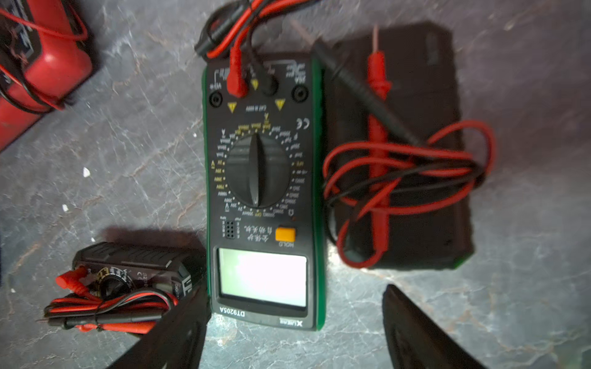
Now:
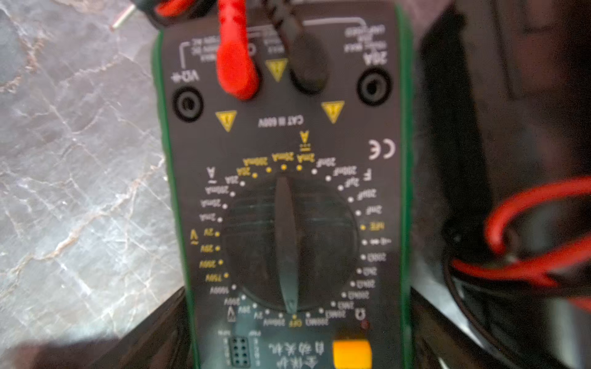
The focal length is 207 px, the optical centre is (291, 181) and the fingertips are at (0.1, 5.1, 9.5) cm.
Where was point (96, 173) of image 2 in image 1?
[159, 130]
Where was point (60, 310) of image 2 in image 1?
[131, 208]
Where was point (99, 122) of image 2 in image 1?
[164, 102]
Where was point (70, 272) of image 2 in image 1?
[139, 185]
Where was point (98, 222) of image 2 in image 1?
[157, 157]
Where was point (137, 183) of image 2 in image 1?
[179, 136]
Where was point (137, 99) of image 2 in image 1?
[184, 91]
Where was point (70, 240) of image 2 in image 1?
[142, 166]
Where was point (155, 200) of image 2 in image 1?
[187, 147]
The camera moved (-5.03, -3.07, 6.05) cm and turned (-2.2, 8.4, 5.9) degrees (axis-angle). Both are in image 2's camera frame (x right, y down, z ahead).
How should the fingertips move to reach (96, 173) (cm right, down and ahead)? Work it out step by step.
Same point in image 1: (159, 130)
Lens distortion: small, but non-square pixels can throw off triangulation
Depth ≈ 9.6 cm
Right of the camera = (x − centre x) × depth / focal length = (96 − 291) × 9.6 / 207 = -9.0 cm
Down from the camera = (y − centre y) × depth / focal length = (173 − 181) × 9.6 / 207 = -0.4 cm
Offset = (right, down, depth) − fingertips = (-9.0, -0.4, 9.6) − (0.1, 5.1, 9.5) = (-9.1, -5.5, 0.1) cm
Between the fingers? no
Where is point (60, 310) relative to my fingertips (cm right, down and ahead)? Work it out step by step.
Same point in image 1: (131, 208)
Lens distortion: small
With the camera's turn undone = (131, 208) rotated by (2.2, -8.4, -5.9) degrees = (81, 223)
Disparity in y = 223 − 310 = -87 px
Pixels from centre = 223 − 181 = 42 px
Depth = (focal length × move down − pixels from centre × move ahead) / disparity = (207 × (-3.07) − 42 × 6.05) / (-87) = (-635.49 − 254.1) / (-87) = -889.59 / (-87) = 10.2 cm
Right of the camera ≈ -11.4 cm
Down from the camera ≈ 6.0 cm
Offset = (right, down, depth) − fingertips = (-11.4, 6.0, 10.2) − (0.1, 5.1, 9.5) = (-11.5, 0.9, 0.7) cm
Between the fingers? no
